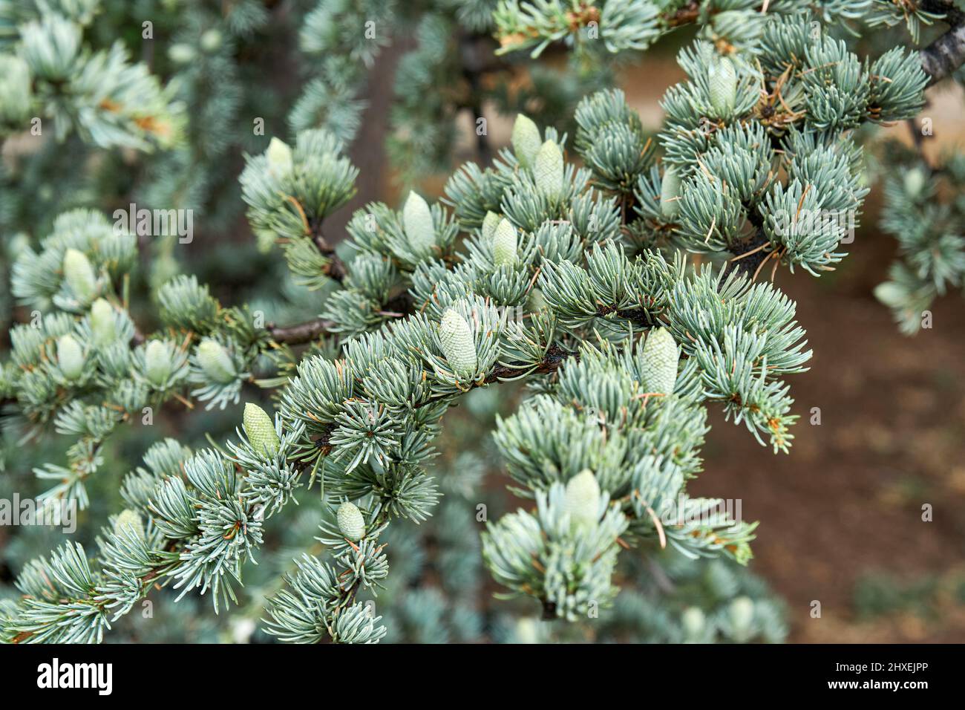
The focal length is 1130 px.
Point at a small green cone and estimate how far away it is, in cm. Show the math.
Location: (457, 343)
Edges: (447, 308), (467, 376)
Span in pixels = √((467 - 447)² + (376 - 308)²) = 71 px
Physical span ≈ 3.8 cm
Distance = focal length · physical span / span in pixels = 1130 · 3.8 / 71 = 60.5 cm
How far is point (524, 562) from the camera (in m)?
0.551
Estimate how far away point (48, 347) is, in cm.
77.8
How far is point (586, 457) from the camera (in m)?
0.568
